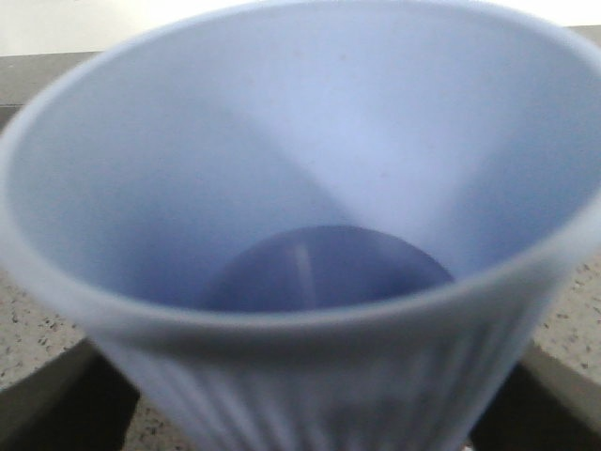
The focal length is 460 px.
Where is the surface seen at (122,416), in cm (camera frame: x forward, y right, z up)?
(8.8, -3.5, -3.8)

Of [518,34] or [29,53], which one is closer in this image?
[518,34]

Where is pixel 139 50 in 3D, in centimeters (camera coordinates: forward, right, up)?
(8.5, -3.0, 3.0)

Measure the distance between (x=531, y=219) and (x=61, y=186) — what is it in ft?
0.244

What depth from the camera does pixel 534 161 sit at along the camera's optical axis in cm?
7.5

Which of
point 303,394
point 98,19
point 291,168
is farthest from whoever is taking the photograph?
point 98,19

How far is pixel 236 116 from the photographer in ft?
0.332

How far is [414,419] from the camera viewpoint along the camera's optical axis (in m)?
0.069

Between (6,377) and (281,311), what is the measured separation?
0.339 ft

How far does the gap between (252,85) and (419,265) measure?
6.5 centimetres

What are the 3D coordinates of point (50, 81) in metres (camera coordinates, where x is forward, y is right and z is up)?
(0.363, -0.199, 0.105)

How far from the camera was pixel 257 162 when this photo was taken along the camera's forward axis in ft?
0.361

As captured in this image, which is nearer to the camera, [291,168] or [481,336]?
[481,336]

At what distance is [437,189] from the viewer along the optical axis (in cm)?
10.3

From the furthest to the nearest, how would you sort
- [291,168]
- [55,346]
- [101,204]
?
[55,346] → [291,168] → [101,204]

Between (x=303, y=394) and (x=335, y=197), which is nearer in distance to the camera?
(x=303, y=394)

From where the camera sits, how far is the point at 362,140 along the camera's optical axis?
10.8 cm

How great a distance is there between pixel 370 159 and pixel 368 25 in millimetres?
30

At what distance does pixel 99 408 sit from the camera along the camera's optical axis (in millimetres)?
81

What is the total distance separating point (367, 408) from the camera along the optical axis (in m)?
0.062

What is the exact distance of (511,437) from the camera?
79 millimetres

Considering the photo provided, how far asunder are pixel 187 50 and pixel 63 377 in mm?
63
